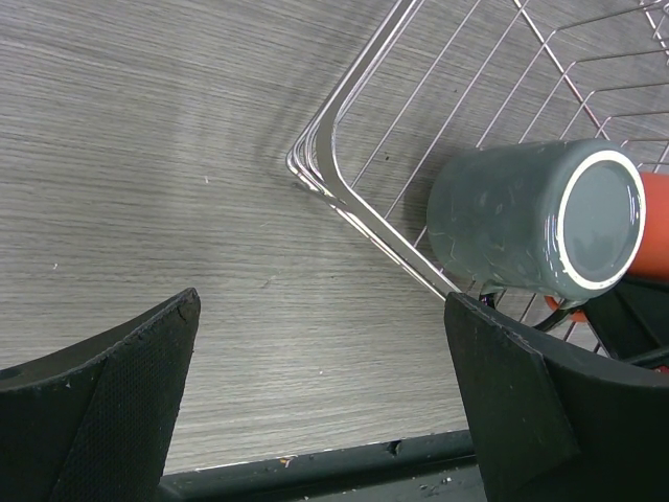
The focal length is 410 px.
Prompt: Judging from the image, how far is the spot at [302, 229] from the spot at [413, 277] in centimetres?
Response: 9.3 cm.

Prompt: Quick one: depth of the spot at [225, 412] in centimetres?
Response: 24.9 cm.

Prompt: What is the true 3D distance from the spot at [141, 466] to the spot at [389, 151] in centimetres?
Response: 23.0 cm.

Prompt: How far back from the lens is the spot at [302, 229] in centimetres?
Response: 25.7 cm.

Prompt: What margin of depth does the spot at [296, 293] have over the spot at [141, 466] in centimetres?
Response: 15.6 cm.

Prompt: Which is more close to camera, the spot at [78, 72] or the spot at [413, 277]?
Response: The spot at [78, 72].

